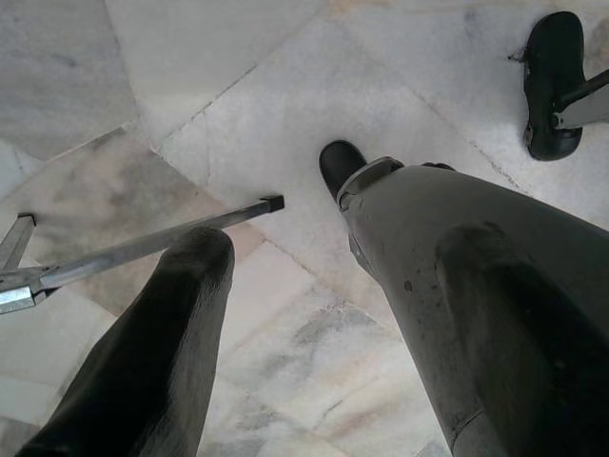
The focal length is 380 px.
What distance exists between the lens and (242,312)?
25.77 inches

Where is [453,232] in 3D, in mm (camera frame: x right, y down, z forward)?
(37, 1, 94)

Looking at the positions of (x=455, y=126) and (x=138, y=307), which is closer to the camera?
(x=138, y=307)

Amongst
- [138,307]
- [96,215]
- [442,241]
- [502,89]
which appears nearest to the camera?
[138,307]

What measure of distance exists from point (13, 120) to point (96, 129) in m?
0.12

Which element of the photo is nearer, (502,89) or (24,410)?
(502,89)

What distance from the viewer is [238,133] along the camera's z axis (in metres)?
0.56

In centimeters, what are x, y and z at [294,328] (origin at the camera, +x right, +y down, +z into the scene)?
(-1.8, 17.4, 66.0)

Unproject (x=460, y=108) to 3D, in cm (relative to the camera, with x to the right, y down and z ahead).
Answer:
(22.1, -17.2, 53.6)

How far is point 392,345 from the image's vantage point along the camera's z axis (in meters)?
0.66

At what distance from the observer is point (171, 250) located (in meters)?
0.09

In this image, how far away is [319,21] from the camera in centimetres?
50.7

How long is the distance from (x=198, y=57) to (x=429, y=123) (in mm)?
340

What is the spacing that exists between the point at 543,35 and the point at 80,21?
2.036 feet

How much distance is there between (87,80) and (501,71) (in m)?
0.58

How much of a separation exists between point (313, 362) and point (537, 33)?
23.79 inches

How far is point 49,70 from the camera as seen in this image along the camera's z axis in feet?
1.76

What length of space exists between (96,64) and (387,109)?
0.42 m

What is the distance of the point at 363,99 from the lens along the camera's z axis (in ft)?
1.77

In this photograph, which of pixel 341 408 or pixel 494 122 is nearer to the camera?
pixel 494 122

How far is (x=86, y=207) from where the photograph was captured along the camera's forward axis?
602mm

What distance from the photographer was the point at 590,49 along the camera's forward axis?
50.4 cm

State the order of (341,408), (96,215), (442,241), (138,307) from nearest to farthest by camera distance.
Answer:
1. (138,307)
2. (442,241)
3. (96,215)
4. (341,408)
